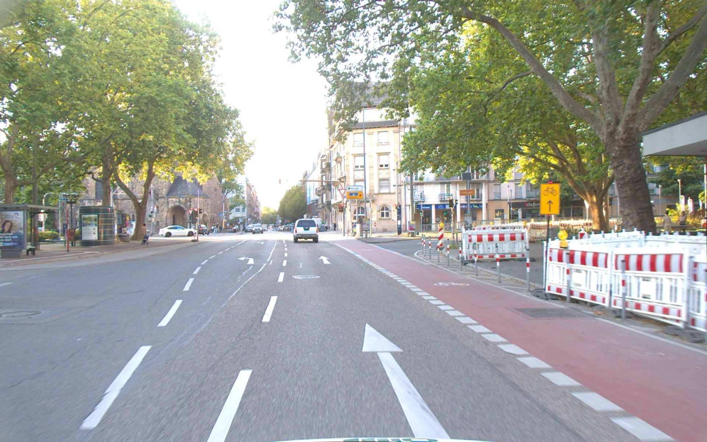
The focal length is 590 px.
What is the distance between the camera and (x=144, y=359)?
6.54 m

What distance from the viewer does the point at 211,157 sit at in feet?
180

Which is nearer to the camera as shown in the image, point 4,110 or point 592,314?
point 592,314

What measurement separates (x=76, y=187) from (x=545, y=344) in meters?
52.9

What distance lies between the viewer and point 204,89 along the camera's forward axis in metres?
47.6

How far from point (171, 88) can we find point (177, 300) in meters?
27.4

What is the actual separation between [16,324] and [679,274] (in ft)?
32.0

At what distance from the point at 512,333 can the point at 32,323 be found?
7129mm

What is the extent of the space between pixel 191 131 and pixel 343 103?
25071mm

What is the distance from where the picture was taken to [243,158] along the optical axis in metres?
59.1

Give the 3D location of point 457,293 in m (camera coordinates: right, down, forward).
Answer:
(2.07, 1.54, 12.62)

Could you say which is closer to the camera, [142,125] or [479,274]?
[479,274]

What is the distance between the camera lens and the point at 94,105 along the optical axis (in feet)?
106

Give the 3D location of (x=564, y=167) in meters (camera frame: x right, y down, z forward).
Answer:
(15.06, -3.49, 43.56)

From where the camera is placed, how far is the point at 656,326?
884 cm

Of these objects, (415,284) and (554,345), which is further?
(415,284)

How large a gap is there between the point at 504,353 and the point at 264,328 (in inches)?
135

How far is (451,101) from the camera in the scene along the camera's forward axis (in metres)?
44.5

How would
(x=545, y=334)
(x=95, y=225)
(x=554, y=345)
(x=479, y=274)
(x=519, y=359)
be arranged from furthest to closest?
(x=95, y=225) > (x=479, y=274) > (x=545, y=334) > (x=554, y=345) > (x=519, y=359)

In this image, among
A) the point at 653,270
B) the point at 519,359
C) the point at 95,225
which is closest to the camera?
the point at 519,359

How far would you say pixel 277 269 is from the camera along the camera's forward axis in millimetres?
18746

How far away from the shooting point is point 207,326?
873 centimetres

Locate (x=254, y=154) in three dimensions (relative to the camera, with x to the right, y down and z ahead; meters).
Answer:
(-10.36, -5.91, 58.81)
